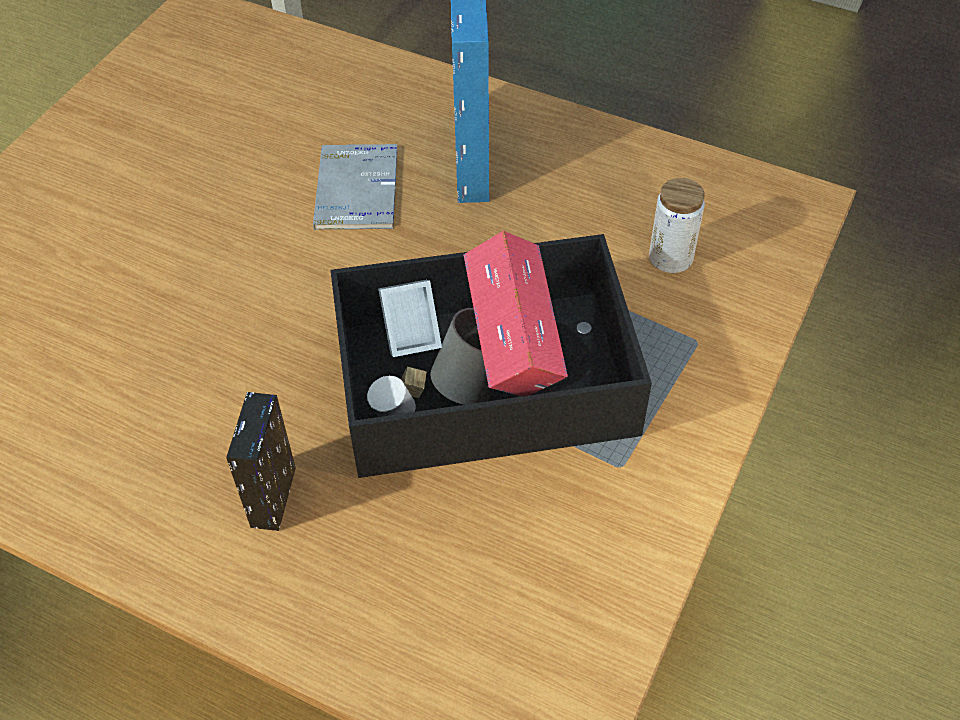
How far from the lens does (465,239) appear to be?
1743mm

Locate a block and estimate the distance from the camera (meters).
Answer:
(414, 381), 1.529 meters

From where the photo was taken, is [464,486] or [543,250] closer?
[464,486]

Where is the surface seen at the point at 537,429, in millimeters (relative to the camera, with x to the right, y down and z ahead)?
(74, 89, 1466)

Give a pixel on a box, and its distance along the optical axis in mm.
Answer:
(261,461), 1327 mm

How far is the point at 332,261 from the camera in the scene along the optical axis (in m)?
1.718

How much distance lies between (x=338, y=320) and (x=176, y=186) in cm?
49.7

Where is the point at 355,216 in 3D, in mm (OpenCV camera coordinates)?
(-192, -221, 1759)

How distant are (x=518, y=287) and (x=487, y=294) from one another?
4.6 centimetres

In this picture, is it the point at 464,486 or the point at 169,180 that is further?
the point at 169,180

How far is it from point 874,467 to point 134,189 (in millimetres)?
1449

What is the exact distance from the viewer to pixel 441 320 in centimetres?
164.2

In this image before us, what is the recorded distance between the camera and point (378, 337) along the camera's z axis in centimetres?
162.4

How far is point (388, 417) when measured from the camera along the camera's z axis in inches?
55.07

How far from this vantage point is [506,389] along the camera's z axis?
1427mm

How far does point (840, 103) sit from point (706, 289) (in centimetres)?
140.5

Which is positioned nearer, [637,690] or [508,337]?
[637,690]

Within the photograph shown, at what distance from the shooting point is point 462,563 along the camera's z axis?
4.631 ft

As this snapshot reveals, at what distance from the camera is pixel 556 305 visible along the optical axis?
1657 mm
